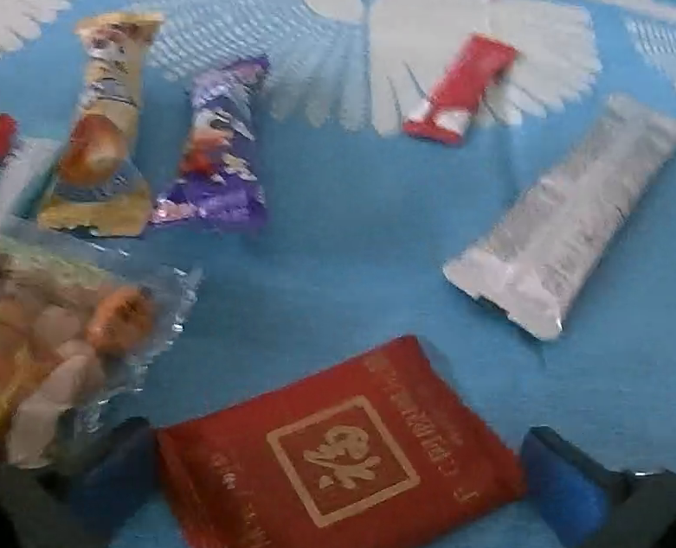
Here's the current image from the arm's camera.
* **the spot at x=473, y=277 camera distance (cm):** 19.3
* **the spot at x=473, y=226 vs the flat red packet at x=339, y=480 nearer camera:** flat red packet at x=339, y=480
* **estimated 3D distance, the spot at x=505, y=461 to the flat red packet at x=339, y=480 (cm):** 4.1
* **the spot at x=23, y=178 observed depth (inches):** 8.7
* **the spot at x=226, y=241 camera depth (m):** 0.203
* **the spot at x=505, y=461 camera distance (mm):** 149
